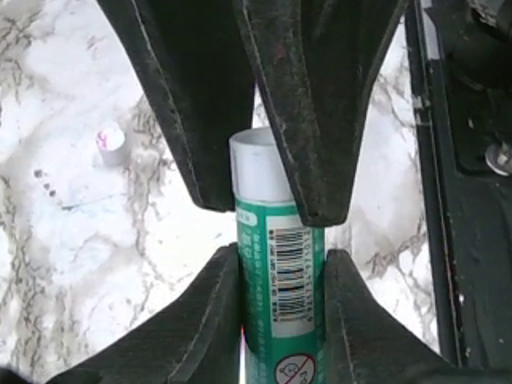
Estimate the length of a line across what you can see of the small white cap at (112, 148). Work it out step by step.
True size ≈ 2.9 cm
Edge pixels: (112, 124), (112, 165)
Apparent size = 165 - 124 = 41 px
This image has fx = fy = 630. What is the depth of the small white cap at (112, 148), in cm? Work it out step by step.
Distance from the camera = focal length * true size / apparent size = 630 * 2.9 / 41 = 44.6 cm
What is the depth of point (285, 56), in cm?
10.4
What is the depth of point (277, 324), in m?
0.135
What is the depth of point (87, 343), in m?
0.385
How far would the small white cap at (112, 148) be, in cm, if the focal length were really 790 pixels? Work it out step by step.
Distance from the camera = focal length * true size / apparent size = 790 * 2.9 / 41 = 55.9 cm
